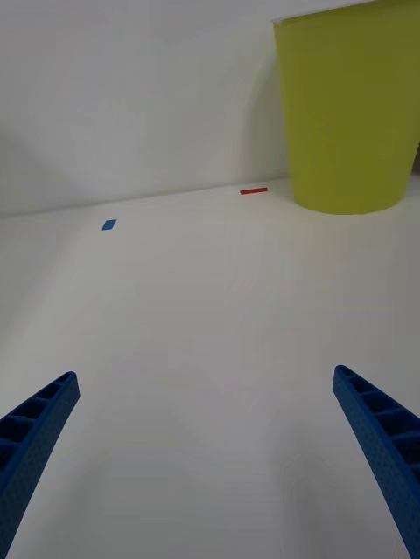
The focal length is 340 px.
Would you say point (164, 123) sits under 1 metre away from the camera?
Yes.
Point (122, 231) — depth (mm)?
519 millimetres.
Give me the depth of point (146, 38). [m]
0.487 metres.
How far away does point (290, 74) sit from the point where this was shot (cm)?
40.0 centimetres.
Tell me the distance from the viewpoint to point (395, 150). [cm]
40.8 centimetres.
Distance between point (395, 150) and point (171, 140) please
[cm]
33.8 centimetres.
